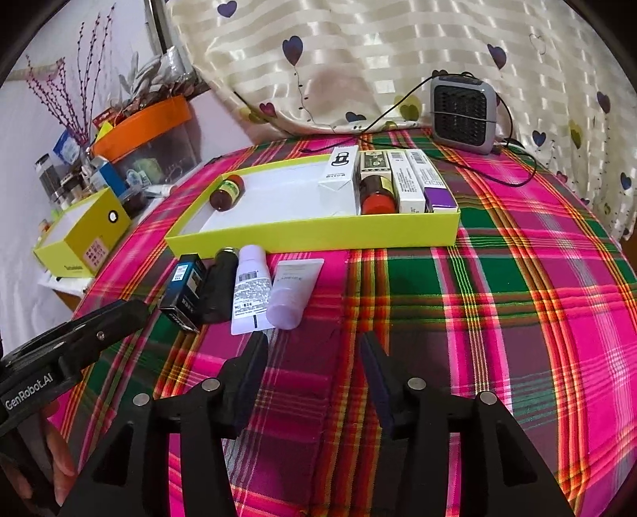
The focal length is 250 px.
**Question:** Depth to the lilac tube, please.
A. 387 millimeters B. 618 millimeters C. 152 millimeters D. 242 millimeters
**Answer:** C. 152 millimeters

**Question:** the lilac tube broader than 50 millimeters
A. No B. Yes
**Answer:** A. No

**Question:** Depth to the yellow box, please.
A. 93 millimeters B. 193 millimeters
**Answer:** B. 193 millimeters

